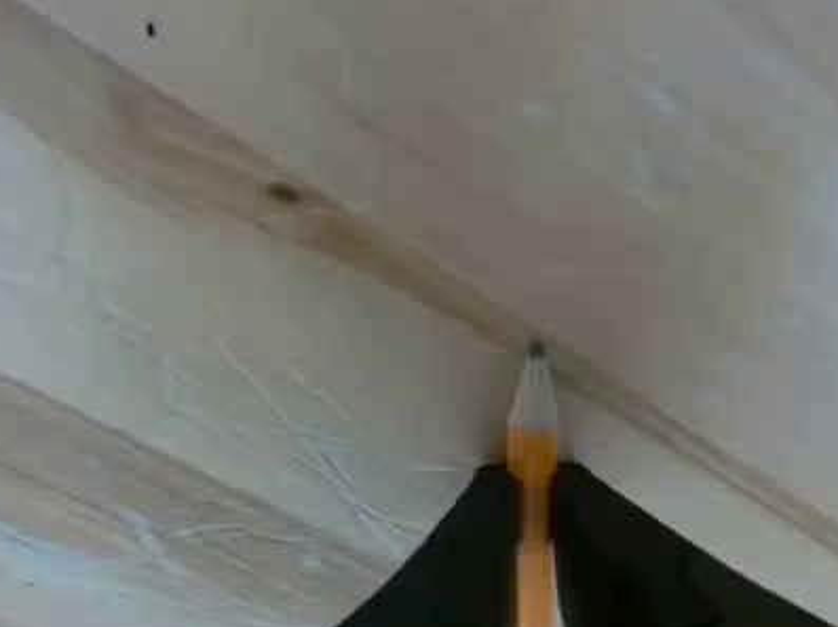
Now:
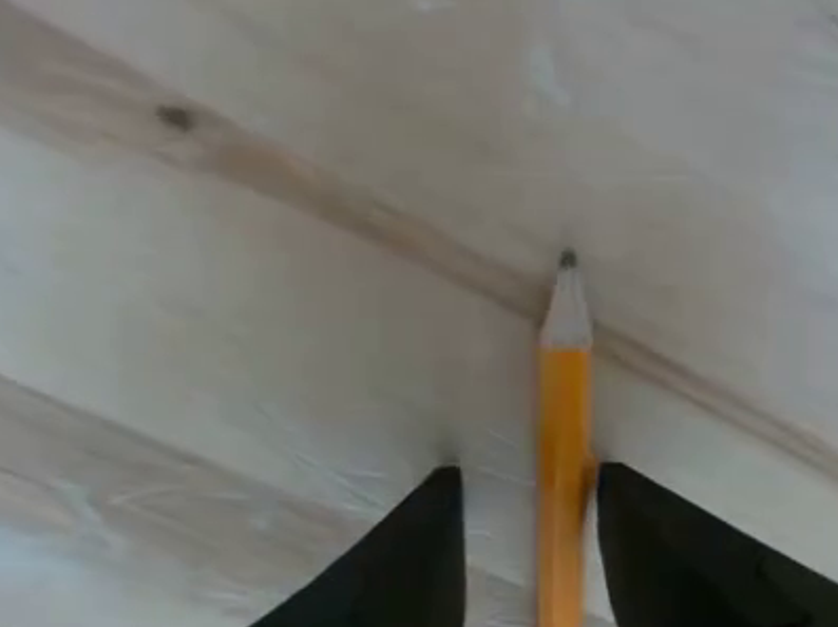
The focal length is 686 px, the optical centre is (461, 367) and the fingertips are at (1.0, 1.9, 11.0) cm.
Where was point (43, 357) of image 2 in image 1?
[123, 399]
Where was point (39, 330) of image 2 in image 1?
[123, 374]
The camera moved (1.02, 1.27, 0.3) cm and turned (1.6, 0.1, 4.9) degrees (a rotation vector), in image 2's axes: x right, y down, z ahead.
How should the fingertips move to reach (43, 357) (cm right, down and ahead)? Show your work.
Match in image 1: (123, 399)
Lens distortion: small
Without the rotation = (123, 399) rotated by (-1.6, -0.1, -4.9) degrees = (126, 447)
Parallax in y = 447 - 357 = 90 px
Pixels from centre = 447 - 367 = 80 px
Depth = (focal length * move down - pixels from centre * move ahead) / parallax = (686 * 1.27 - 80 * 0.3) / 90 = (871.22 - 24) / 90 = 847.22 / 90 = 9.4 cm
Right of the camera = (x - centre x) * depth / focal length = (43 - 461) * 9.4 / 686 = -5.7 cm
Down from the camera = (y - centre y) * depth / focal length = (357 - 367) * 9.4 / 686 = -0.1 cm
From the fingertips = (right, down, depth) - fingertips = (-5.7, -0.1, 9.4) - (1.0, 1.9, 11.0) = (-6.7, -2.0, -1.6) cm
Would the fingertips close on that exact spot? no
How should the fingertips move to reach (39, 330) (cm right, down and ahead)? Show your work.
Match in image 1: (123, 374)
Lens distortion: small
Without the rotation = (123, 374) rotated by (-1.6, -0.1, -4.9) degrees = (124, 422)
Parallax in y = 422 - 330 = 92 px
Pixels from centre = 422 - 367 = 55 px
Depth = (focal length * move down - pixels from centre * move ahead) / parallax = (686 * 1.27 - 55 * 0.3) / 92 = (871.22 - 16.5) / 92 = 854.72 / 92 = 9.3 cm
Right of the camera = (x - centre x) * depth / focal length = (39 - 461) * 9.3 / 686 = -5.7 cm
Down from the camera = (y - centre y) * depth / focal length = (330 - 367) * 9.3 / 686 = -0.5 cm
From the fingertips = (right, down, depth) - fingertips = (-5.7, -0.5, 9.3) - (1.0, 1.9, 11.0) = (-6.7, -2.4, -1.7) cm
Would the fingertips close on that exact spot? no
